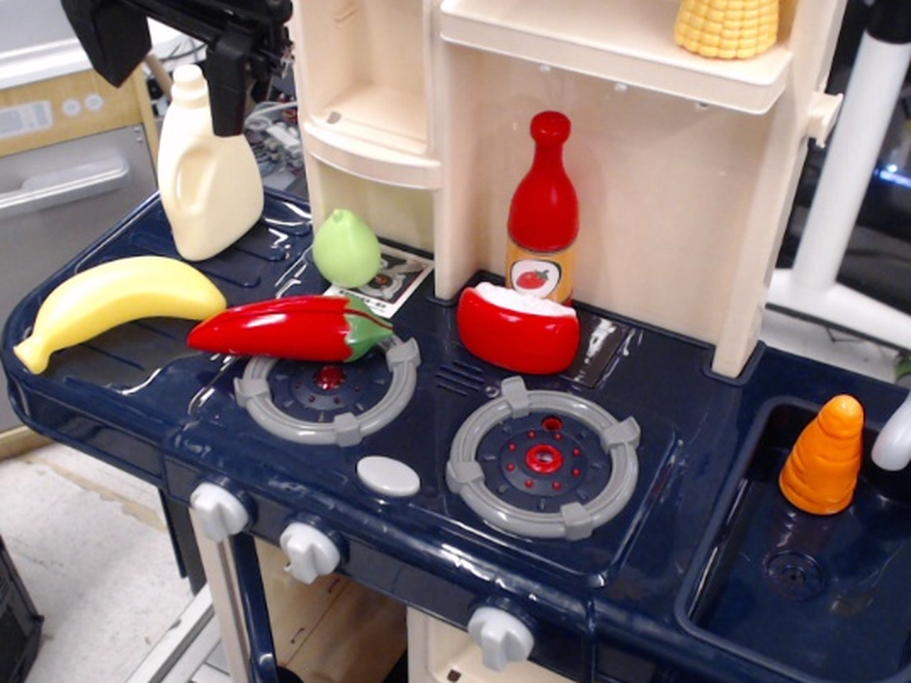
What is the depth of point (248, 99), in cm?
40.3
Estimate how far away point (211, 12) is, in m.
0.369
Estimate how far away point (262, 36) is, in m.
0.367
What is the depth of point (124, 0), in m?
0.377
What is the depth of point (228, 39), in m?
0.359
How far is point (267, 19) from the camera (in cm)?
34.8
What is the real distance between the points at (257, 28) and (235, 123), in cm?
4.2
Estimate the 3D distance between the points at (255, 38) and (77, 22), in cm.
7.5
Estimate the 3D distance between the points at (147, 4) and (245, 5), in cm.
4.9
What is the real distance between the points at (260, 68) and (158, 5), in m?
0.042
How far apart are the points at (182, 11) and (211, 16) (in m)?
0.010
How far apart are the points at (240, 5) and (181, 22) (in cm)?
3.6
